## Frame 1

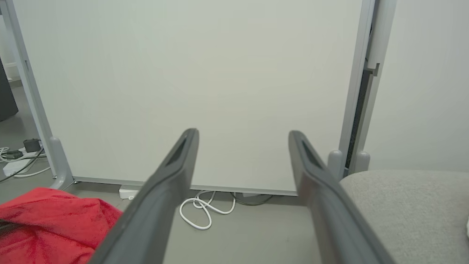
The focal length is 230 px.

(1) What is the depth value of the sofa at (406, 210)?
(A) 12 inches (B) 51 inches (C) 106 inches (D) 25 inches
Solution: A
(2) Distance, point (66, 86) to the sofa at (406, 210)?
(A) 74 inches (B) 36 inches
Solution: B
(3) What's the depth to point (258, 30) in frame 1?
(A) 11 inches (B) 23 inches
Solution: B
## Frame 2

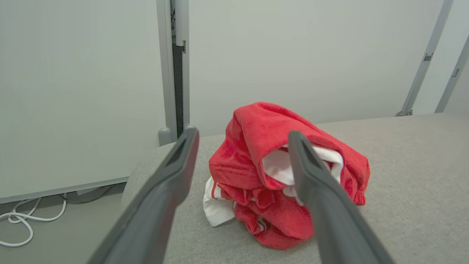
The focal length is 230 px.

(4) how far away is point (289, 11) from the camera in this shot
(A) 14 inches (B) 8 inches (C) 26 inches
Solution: C
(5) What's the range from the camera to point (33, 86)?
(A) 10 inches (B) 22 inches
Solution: B
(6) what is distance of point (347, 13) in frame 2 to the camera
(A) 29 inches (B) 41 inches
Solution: A
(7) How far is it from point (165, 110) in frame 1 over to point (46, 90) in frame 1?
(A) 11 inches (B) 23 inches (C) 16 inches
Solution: C
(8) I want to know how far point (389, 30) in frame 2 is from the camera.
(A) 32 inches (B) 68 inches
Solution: A
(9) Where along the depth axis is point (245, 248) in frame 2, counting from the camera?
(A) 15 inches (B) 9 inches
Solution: B
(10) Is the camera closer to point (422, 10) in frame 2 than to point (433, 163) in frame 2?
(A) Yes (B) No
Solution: B
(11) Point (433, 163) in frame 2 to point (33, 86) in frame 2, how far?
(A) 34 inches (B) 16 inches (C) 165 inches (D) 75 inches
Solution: A
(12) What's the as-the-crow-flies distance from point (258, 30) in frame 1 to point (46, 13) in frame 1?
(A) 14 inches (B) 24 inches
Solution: B
